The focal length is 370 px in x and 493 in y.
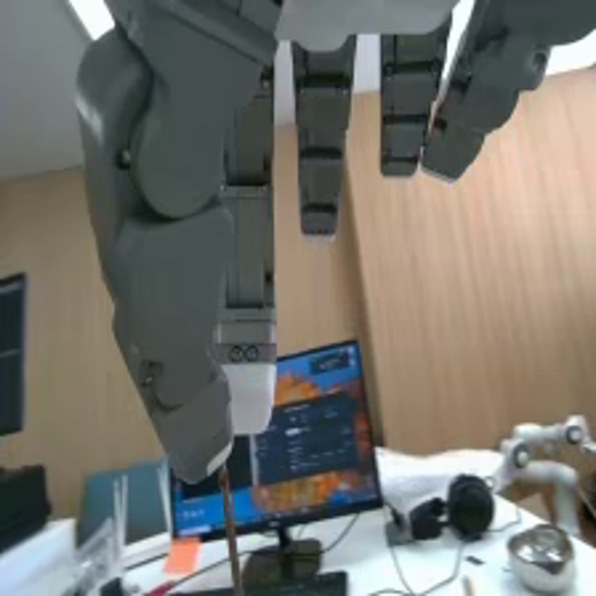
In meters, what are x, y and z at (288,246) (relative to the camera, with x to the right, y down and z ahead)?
(-0.104, -0.300, 2.883)

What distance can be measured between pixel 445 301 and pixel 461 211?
0.56 m

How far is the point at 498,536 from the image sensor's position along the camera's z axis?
33.18 inches

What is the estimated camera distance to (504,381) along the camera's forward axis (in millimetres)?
2561

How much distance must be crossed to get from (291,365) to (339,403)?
0.15 meters

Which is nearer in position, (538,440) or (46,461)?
(538,440)

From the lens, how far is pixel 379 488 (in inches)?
35.44

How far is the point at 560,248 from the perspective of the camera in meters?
2.77

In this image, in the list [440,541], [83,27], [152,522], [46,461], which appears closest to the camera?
[440,541]

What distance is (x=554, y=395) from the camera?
2.59m

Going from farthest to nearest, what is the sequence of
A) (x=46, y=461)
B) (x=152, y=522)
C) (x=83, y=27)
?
(x=46, y=461)
(x=152, y=522)
(x=83, y=27)

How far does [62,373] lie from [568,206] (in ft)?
12.95

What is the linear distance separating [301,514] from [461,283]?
2136 mm

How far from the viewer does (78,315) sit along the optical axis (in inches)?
106.57

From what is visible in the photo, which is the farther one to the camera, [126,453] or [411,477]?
[126,453]

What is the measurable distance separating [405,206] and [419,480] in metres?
1.99

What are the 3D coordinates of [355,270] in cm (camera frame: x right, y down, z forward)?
(41.2, -15.5, 283.1)

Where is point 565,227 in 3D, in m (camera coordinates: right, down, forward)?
(2.038, -0.403, 2.795)

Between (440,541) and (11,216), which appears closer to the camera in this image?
(440,541)

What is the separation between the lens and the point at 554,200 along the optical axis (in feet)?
9.26

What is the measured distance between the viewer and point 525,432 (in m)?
2.29

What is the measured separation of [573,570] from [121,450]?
268.3 centimetres

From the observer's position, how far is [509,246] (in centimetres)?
273.7
